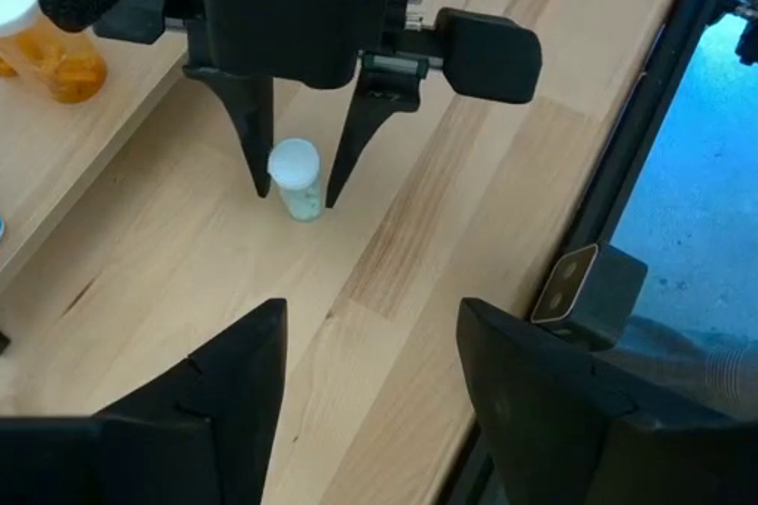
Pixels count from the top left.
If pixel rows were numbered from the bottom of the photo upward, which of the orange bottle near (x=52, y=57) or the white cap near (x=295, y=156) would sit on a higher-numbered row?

The orange bottle.

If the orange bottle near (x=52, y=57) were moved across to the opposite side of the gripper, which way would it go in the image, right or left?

Right.

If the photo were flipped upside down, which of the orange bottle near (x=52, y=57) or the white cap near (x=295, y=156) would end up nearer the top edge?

The white cap.

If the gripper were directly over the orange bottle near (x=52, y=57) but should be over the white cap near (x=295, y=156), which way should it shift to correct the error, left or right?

Right.

